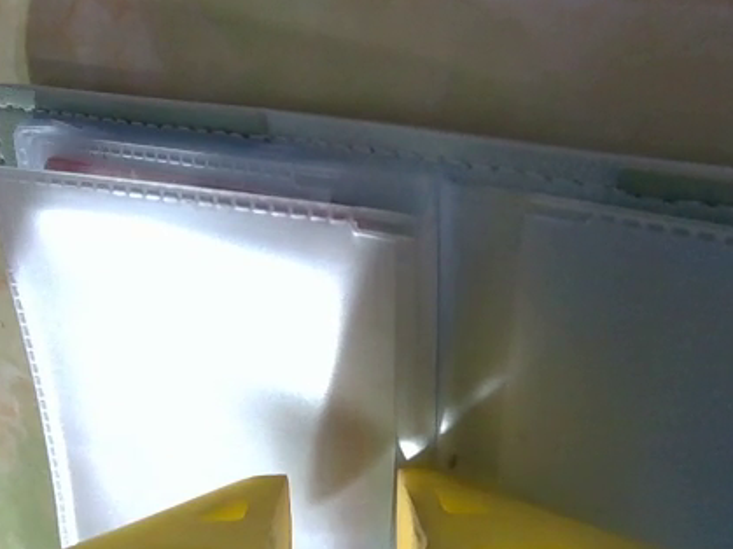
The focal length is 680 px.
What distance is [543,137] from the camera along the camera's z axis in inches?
2.90

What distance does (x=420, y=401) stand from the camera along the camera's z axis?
8.7cm

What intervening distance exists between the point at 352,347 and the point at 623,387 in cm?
3.2

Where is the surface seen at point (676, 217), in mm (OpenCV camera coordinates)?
(29, -5, 65)

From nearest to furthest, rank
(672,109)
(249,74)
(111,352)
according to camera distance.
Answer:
(672,109), (249,74), (111,352)

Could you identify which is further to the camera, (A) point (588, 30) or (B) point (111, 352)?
(B) point (111, 352)

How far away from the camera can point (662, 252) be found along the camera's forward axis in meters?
0.07

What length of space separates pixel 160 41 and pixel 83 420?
2.72 inches

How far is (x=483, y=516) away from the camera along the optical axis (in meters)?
0.08

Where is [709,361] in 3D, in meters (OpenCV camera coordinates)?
(0.033, 0.008, 0.068)

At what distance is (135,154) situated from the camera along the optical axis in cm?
9.2

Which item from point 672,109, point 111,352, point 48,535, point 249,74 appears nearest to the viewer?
point 672,109

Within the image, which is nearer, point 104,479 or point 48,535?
point 104,479

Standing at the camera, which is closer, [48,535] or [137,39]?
[137,39]

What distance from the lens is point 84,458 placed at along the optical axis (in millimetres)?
127

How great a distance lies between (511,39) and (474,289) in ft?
0.09

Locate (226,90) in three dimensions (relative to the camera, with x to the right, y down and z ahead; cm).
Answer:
(-1.9, -2.6, 9.2)

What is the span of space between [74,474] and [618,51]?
12.2 cm

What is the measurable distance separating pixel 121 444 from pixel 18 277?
1.35 inches

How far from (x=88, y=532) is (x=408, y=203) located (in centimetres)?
10.8

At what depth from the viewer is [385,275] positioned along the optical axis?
0.266ft

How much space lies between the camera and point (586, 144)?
0.235 ft

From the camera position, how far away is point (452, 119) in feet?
0.26
